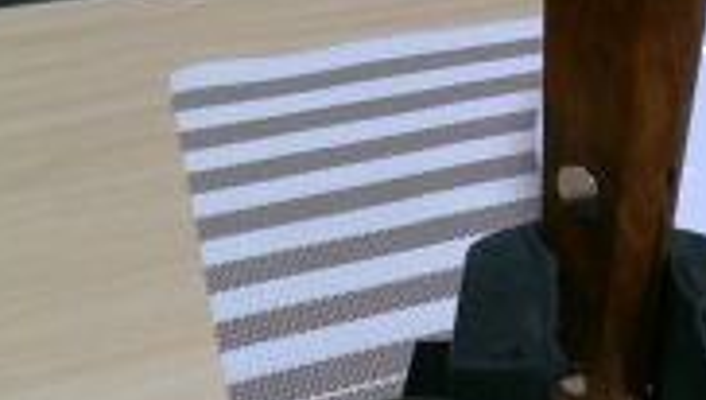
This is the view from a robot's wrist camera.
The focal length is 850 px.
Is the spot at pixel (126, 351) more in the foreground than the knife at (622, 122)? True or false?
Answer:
false
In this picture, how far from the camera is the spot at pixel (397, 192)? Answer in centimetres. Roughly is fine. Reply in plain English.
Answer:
The spot at pixel (397, 192) is at a depth of 29 cm.
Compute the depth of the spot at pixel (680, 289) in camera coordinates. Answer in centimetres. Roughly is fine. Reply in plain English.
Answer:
Relative to the camera, the spot at pixel (680, 289) sits at a depth of 8 cm.
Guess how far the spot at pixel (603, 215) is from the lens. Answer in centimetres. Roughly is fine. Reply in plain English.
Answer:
The range from the camera to the spot at pixel (603, 215) is 9 cm.
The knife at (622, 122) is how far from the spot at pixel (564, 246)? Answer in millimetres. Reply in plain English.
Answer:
Measured point to point, the spot at pixel (564, 246) and the knife at (622, 122) are 20 mm apart.
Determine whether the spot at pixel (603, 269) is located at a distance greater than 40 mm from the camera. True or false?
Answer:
true
